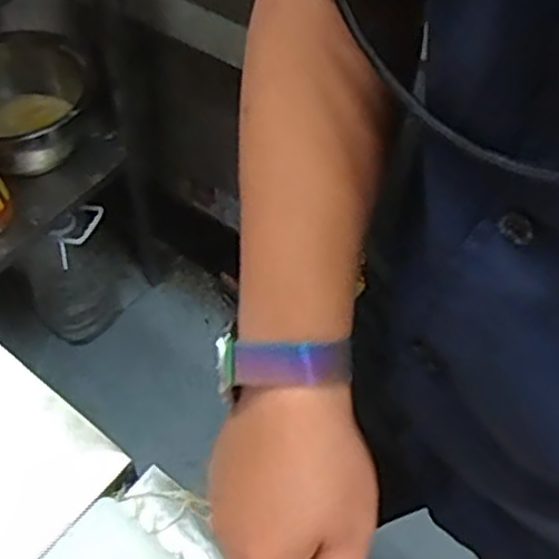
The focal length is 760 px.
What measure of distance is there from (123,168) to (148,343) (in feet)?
1.379

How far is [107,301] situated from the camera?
149.8cm

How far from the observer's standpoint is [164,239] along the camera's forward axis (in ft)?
5.265

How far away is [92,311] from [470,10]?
1301 mm

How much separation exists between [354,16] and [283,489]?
21.8cm

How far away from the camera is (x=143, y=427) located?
1.388 m

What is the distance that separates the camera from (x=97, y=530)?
50.9cm

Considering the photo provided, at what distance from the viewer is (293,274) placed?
14.72 inches

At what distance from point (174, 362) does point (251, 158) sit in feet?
3.773

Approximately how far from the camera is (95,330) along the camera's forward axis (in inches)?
58.08

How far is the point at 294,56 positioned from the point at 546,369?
0.183 m

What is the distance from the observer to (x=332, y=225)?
1.232 feet

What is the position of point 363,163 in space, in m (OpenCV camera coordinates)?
(0.041, -0.058, 0.384)

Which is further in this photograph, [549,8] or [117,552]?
[117,552]

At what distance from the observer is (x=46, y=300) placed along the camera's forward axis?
4.618 feet

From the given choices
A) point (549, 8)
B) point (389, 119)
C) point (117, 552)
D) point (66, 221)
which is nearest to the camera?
point (549, 8)

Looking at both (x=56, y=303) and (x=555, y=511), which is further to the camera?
(x=56, y=303)

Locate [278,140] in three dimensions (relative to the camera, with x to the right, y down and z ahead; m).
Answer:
(-0.001, -0.068, 0.373)

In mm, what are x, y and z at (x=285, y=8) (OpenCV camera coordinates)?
(2, -136, 379)

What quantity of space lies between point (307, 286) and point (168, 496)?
24.3 centimetres

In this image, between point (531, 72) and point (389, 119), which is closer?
point (531, 72)

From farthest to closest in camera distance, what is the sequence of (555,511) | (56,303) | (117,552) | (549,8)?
(56,303) > (117,552) > (555,511) > (549,8)

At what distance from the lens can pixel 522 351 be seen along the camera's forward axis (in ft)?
1.022
